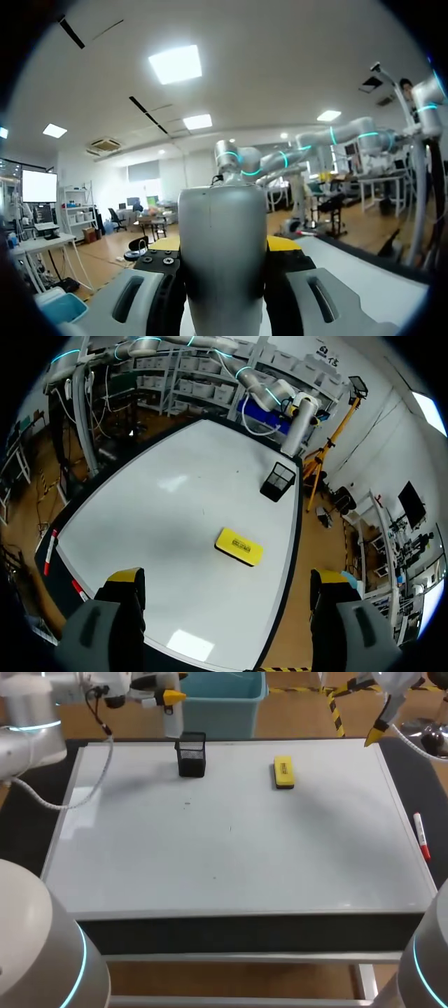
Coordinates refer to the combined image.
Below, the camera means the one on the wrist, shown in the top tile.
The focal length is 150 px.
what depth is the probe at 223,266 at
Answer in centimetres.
Close to 6.9 centimetres.
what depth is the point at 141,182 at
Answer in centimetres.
Close to 462.9 centimetres.
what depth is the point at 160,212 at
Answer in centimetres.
Close to 206.3 centimetres.
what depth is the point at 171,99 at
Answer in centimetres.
Close to 215.8 centimetres.
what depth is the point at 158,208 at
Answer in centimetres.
Close to 205.5 centimetres.
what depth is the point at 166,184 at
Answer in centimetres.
Close to 474.2 centimetres.
